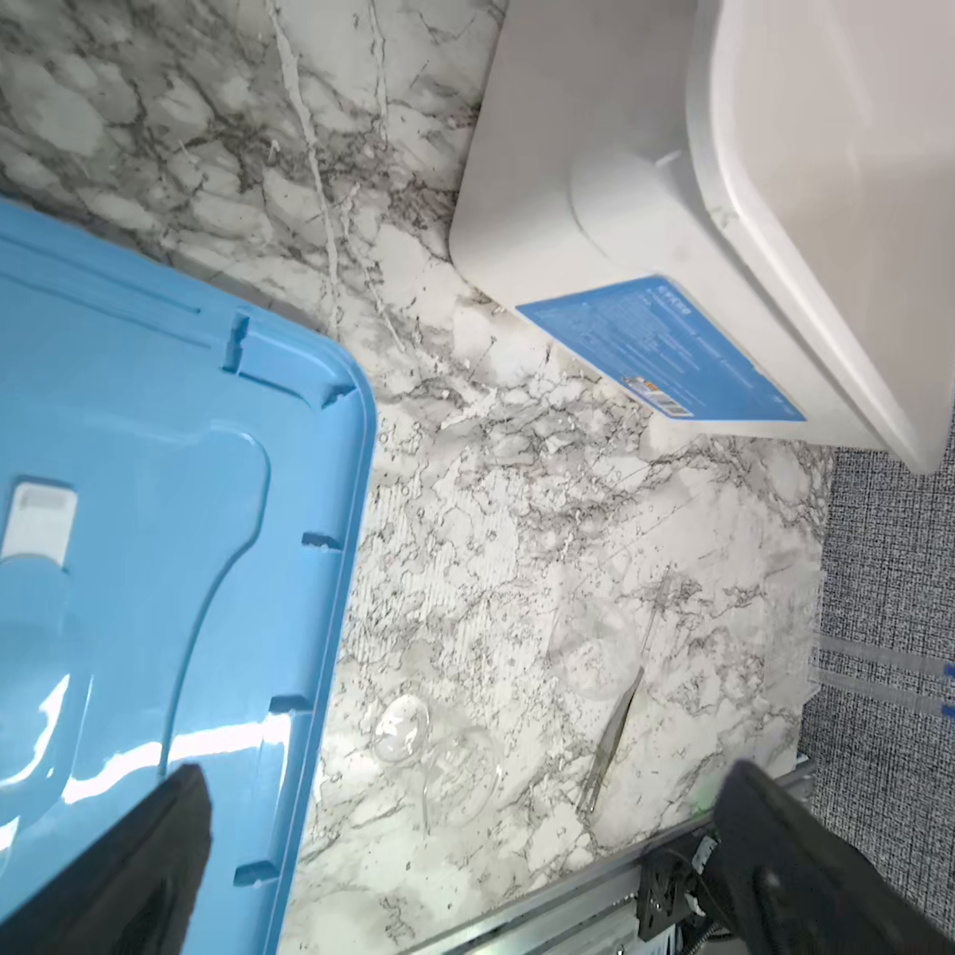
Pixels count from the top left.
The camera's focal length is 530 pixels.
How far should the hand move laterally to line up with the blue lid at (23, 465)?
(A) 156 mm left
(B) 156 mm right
A
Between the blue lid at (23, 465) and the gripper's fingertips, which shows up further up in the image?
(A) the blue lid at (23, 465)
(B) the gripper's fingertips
A
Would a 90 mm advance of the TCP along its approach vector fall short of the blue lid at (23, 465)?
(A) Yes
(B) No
A
